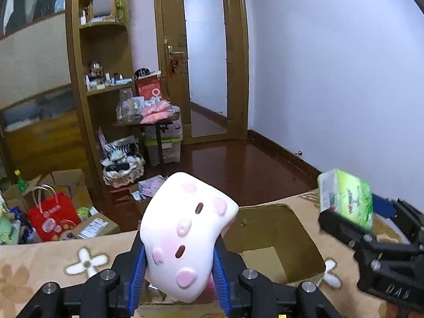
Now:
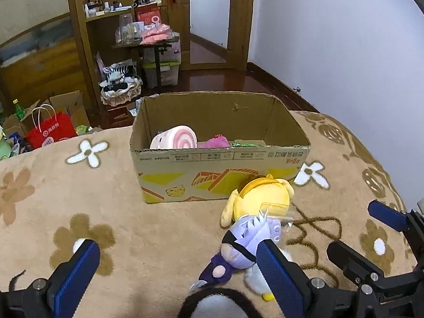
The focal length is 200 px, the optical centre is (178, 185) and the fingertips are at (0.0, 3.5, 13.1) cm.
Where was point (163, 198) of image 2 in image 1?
out of view
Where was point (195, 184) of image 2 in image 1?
out of view
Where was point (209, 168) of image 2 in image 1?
[216, 310]
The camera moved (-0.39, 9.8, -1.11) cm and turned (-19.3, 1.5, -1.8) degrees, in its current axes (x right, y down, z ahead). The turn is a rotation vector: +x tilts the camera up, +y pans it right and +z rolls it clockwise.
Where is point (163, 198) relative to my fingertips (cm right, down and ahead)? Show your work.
In image 1: out of view, so can't triangulate
Depth by eye: about 30.1 cm
Right of the camera = (x - centre x) * depth / focal length = (163 - 178) * 30.1 / 200 = -2.3 cm
Down from the camera = (y - centre y) * depth / focal length = (198 - 185) * 30.1 / 200 = 2.0 cm
Offset = (right, down, depth) - fingertips = (-2.3, 2.0, 30.1) - (0.0, 3.5, 13.1) = (-2.3, -1.5, 17.0) cm
Would closing now pinch that exact spot? no
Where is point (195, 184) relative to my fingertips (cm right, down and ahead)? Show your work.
In image 1: out of view, so can't triangulate
Depth by eye: about 27.6 cm
Right of the camera = (x - centre x) * depth / focal length = (195 - 178) * 27.6 / 200 = 2.3 cm
Down from the camera = (y - centre y) * depth / focal length = (184 - 185) * 27.6 / 200 = -0.1 cm
Offset = (right, down, depth) - fingertips = (2.3, -0.1, 27.6) - (0.0, 3.5, 13.1) = (2.3, -3.6, 14.5) cm
Would closing now pinch that exact spot? no
